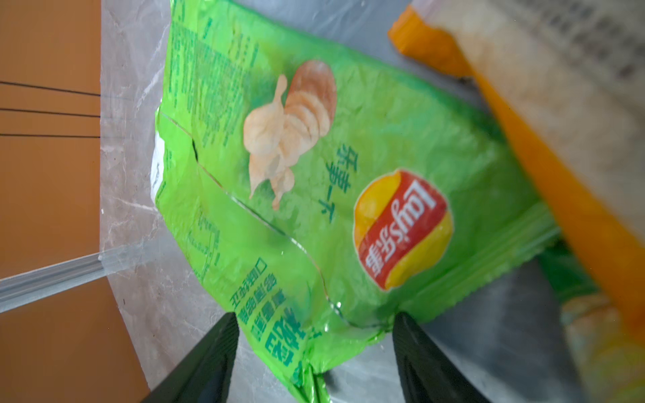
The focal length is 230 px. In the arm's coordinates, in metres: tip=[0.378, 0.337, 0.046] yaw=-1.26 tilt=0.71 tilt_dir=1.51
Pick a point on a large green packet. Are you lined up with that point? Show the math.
Large green packet: pixel (413, 170)
Spot straight below the gripper: (326, 309)
Error right in the picture ≈ 0.030 m
Error up in the picture ≈ 0.062 m
Picture right, in the arm's axes = (cos(yaw), sin(yaw)) = (cos(-1.26), sin(-1.26)) = (0.306, -0.952)
Picture up, in the arm's axes = (-sin(yaw), cos(yaw)) = (0.952, 0.306)
Move = error right × picture right + error up × picture up = 0.030 × (0.306, -0.952) + 0.062 × (0.952, 0.306) = (0.068, -0.010) m
New position = tip + move = (0.378, 0.337) + (0.068, -0.010) = (0.446, 0.327) m
Distance to move = √(0.068² + (-0.010)²) = 0.069 m
Lined up (within 0.02 m)? 0.069 ≥ 0.02, so no
